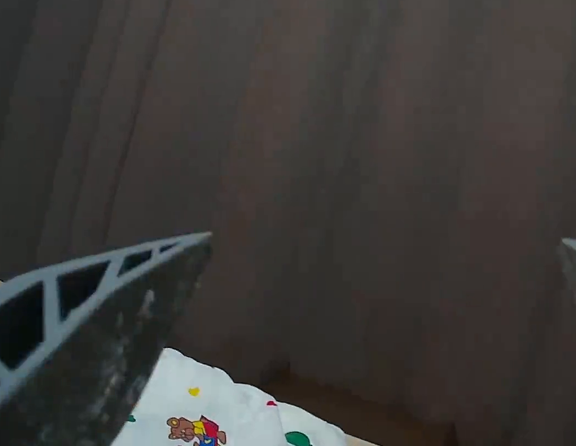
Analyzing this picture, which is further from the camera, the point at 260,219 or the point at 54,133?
the point at 54,133

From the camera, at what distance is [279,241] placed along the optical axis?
1.154 metres

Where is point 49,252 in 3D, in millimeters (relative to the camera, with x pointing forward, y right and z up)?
(1331, -557, -76)

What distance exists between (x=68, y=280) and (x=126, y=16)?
1.221m

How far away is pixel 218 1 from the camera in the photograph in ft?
3.644

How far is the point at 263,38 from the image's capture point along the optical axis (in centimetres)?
109.2

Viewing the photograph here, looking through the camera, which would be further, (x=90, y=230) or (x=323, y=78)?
(x=90, y=230)

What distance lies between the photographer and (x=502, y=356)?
3.412 feet

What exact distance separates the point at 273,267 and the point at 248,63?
43.1cm

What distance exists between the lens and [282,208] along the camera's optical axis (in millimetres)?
1138

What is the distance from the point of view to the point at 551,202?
955mm

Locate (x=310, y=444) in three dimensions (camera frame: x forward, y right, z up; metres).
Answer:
(0.441, 0.016, -0.172)

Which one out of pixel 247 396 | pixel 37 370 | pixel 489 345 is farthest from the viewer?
pixel 489 345

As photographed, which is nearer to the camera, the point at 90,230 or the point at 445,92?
the point at 445,92

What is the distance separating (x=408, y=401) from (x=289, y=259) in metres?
0.376

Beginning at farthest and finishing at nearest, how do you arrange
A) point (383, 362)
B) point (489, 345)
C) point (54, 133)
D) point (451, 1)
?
1. point (54, 133)
2. point (383, 362)
3. point (489, 345)
4. point (451, 1)

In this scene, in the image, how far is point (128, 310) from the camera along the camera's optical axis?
0.092m

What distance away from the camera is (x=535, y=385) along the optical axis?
1023mm

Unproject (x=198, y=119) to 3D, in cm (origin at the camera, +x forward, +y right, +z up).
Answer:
(116.4, -19.8, 21.3)

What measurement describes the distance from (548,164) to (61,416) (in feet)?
3.330

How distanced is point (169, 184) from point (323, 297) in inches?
16.01

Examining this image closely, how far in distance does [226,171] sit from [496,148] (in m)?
0.560

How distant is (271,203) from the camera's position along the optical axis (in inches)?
44.99
